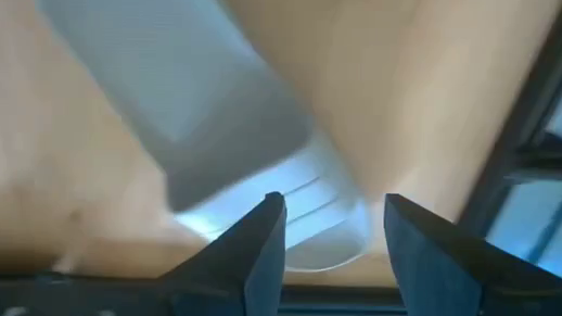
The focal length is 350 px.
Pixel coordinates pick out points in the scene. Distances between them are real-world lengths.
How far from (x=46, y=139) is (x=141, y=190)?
6.6 cm

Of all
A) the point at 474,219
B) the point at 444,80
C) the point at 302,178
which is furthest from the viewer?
the point at 474,219

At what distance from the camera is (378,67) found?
0.23 m

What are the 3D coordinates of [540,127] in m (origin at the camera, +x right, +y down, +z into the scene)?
(0.192, -0.022, 0.252)

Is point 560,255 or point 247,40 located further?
point 560,255

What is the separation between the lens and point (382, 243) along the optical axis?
0.31 metres

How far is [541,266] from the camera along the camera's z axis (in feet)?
1.11

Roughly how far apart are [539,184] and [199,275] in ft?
1.03

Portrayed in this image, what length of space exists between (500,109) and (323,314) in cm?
23.0

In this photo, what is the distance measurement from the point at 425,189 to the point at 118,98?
9.20 inches

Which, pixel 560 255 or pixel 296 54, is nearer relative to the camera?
pixel 296 54

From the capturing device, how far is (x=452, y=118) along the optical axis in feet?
0.83

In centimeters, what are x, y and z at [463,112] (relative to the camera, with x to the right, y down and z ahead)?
(13.3, -3.3, 25.1)

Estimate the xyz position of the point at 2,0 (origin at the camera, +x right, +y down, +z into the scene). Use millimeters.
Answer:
(-145, -82, 188)

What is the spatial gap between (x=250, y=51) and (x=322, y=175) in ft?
0.29

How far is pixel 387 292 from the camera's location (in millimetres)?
331

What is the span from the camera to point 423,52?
0.742 feet

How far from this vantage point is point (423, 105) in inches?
9.67

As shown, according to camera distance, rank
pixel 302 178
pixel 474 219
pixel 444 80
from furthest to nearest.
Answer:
pixel 474 219, pixel 444 80, pixel 302 178

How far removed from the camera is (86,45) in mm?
201

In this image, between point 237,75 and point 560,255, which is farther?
point 560,255

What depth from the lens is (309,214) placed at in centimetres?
19.4

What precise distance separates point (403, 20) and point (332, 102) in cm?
6.7
